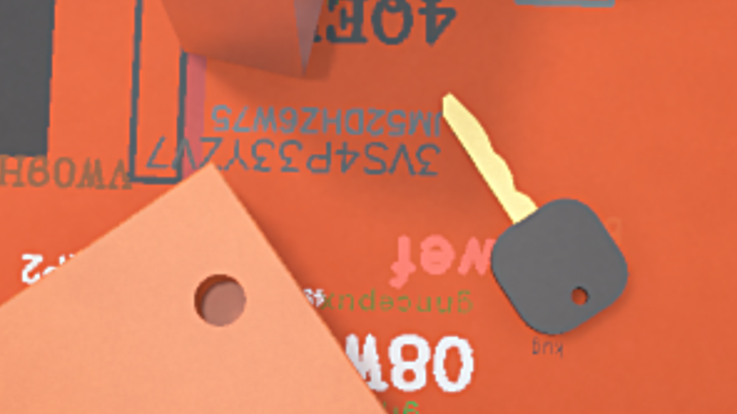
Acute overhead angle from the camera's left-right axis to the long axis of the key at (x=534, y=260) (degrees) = 57
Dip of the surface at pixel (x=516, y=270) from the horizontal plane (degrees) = 0
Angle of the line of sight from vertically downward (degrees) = 9
